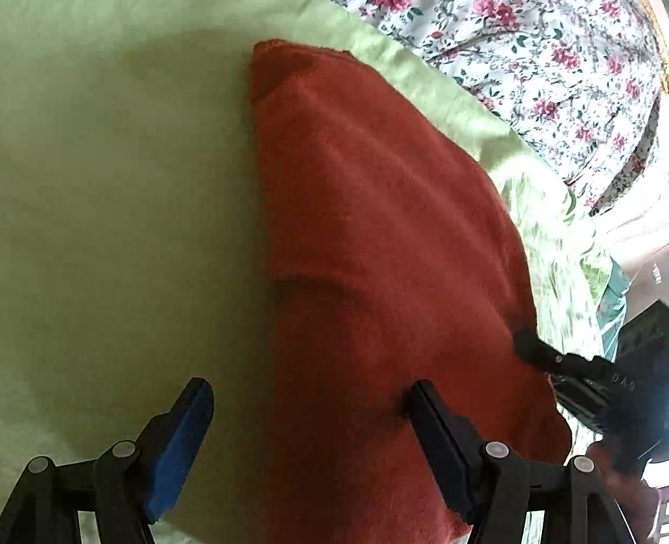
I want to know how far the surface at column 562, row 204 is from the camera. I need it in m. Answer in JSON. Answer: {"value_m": 0.45}
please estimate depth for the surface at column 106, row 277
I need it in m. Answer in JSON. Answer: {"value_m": 0.12}
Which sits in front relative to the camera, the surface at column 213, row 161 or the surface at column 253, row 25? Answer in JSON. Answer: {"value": "surface at column 213, row 161"}
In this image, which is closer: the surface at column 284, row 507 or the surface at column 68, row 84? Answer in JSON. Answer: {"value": "surface at column 284, row 507"}
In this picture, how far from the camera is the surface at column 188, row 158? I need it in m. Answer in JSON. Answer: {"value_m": 0.16}
